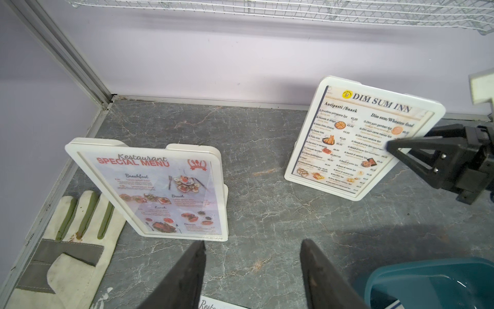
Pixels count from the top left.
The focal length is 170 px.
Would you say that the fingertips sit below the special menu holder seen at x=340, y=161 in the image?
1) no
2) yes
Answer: 2)
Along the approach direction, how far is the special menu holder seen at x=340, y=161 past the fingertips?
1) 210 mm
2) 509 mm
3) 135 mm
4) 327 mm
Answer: 1)
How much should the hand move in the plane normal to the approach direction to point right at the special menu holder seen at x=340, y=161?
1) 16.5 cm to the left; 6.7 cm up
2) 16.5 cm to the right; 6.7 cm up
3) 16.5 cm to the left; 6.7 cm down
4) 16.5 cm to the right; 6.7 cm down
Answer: 4)
